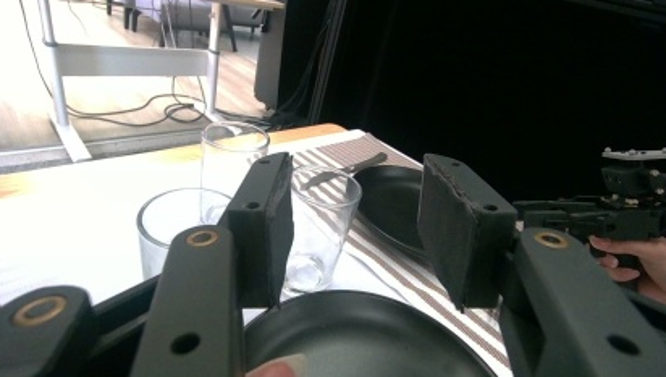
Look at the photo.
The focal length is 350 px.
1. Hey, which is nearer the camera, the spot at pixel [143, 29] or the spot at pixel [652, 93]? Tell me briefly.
It looks like the spot at pixel [652, 93] is nearer.
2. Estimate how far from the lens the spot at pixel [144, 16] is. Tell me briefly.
It's about 351.1 cm away.
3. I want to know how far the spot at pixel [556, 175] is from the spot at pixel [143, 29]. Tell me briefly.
approx 382.8 cm
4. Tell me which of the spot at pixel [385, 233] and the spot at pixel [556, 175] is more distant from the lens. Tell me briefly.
Farther: the spot at pixel [556, 175]
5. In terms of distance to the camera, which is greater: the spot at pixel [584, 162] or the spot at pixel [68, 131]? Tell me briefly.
That would be the spot at pixel [68, 131].
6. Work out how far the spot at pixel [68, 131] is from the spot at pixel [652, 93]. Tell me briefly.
Just about 216.1 cm.
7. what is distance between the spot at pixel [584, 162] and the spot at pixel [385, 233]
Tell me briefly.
About 101.3 cm, straight-line.
